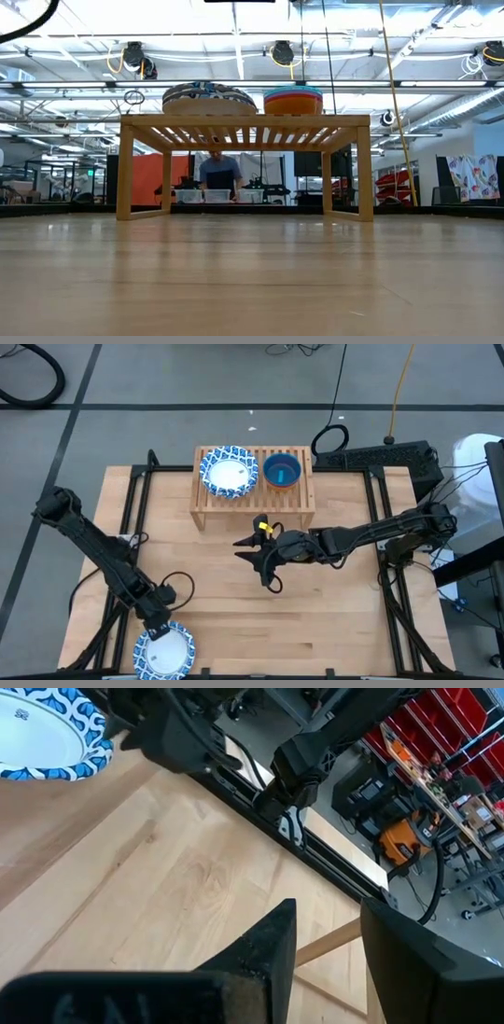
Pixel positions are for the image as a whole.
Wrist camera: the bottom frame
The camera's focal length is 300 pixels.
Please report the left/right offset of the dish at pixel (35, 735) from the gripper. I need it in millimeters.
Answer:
312 mm left.
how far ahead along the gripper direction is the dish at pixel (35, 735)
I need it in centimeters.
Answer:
About 27.6 cm.
